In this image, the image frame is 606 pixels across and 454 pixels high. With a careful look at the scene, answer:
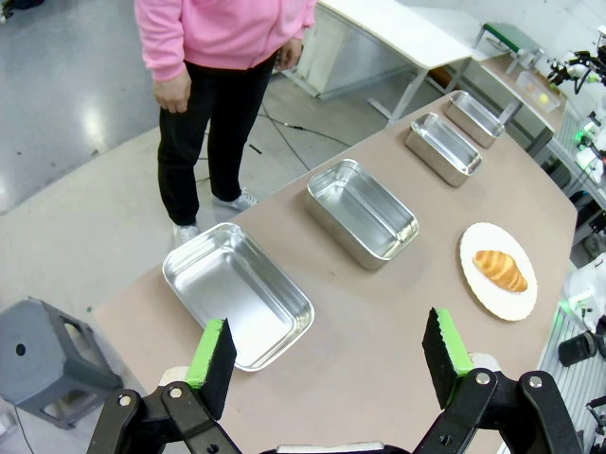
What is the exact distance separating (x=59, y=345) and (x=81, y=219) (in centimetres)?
83.2

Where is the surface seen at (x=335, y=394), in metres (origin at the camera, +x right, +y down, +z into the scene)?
(0.044, 0.221, 0.431)

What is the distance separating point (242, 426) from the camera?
377mm

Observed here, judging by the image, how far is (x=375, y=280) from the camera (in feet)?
1.795

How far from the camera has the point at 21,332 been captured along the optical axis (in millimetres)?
671

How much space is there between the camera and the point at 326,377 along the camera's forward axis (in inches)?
17.32

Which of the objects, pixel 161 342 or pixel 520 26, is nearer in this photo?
pixel 161 342

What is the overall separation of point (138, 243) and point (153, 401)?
1442 mm

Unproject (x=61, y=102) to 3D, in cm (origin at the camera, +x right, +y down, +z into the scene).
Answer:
(-150.3, -80.5, 165.3)

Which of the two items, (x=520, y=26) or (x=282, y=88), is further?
(x=520, y=26)

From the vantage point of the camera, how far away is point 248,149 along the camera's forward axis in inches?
71.67

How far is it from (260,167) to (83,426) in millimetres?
1467

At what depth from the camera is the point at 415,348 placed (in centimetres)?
49.8

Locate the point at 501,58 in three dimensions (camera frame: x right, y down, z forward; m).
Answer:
(1.268, -1.113, 1.742)

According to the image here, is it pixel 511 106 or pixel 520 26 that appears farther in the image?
pixel 520 26

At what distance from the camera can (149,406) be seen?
0.295 feet

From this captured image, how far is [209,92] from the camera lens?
84.9 cm

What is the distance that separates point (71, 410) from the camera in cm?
91.9

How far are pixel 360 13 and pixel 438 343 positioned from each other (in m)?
1.458

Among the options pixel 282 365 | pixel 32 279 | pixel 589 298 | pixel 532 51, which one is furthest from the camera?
pixel 532 51

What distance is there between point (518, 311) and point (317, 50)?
202.5 centimetres

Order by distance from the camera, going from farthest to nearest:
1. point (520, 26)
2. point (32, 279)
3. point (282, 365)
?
point (520, 26) → point (32, 279) → point (282, 365)
